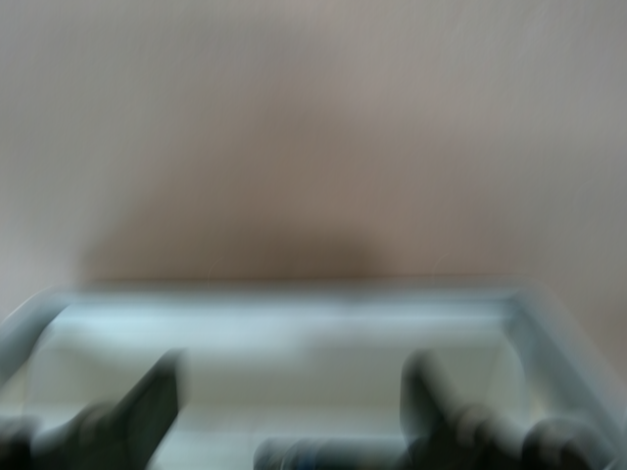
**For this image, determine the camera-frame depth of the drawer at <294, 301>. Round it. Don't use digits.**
Twenty-one centimetres.

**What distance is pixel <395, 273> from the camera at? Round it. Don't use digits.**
Twenty-one centimetres.

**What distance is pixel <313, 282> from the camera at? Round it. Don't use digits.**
Twenty-two centimetres.

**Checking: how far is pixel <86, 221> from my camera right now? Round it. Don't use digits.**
Twenty-one centimetres.

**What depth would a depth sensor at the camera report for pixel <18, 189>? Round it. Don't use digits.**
Twenty centimetres.

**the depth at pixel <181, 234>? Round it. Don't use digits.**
Twenty-one centimetres.

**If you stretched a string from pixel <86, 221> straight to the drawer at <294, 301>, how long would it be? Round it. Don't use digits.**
Twelve centimetres.

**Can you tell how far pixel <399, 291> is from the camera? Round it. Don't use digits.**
Twenty-one centimetres.

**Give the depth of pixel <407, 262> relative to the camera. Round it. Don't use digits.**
Twenty centimetres.

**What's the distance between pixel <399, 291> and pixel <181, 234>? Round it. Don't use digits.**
Twelve centimetres.

